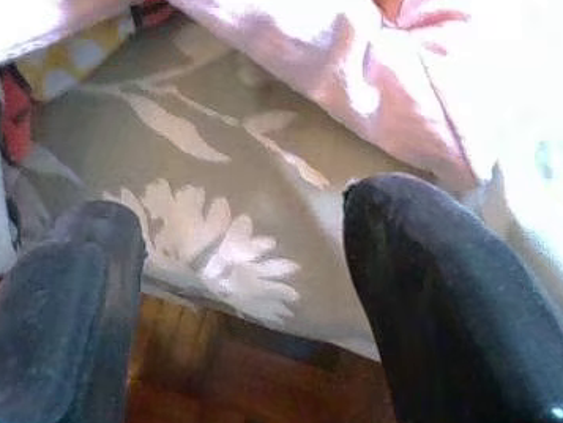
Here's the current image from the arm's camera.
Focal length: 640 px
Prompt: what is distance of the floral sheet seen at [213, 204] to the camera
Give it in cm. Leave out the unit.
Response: 28.6

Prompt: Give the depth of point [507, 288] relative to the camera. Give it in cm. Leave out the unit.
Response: 6.5

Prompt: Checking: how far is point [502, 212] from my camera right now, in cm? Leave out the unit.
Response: 26.9

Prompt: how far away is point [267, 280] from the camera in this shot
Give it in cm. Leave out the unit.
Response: 28.3

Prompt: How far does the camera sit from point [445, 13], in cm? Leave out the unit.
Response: 25.4

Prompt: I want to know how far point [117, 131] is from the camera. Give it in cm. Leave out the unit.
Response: 28.4

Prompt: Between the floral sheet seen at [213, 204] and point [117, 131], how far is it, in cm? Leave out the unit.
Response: 5.4

